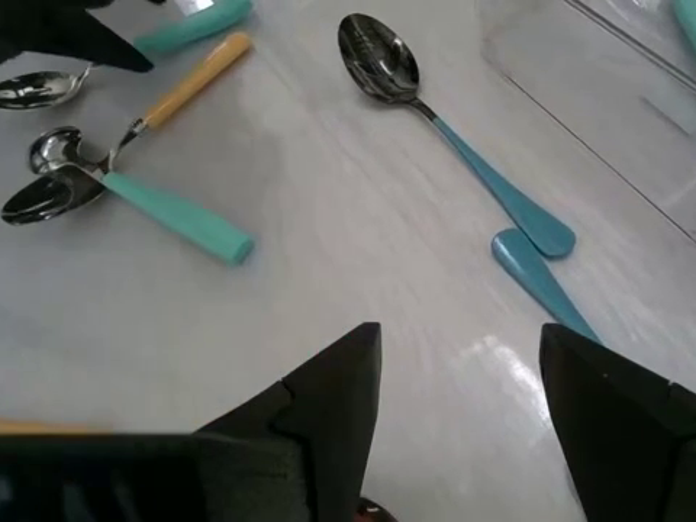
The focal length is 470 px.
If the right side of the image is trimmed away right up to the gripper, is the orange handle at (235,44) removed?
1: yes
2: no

2

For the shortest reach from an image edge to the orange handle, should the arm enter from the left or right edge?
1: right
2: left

2

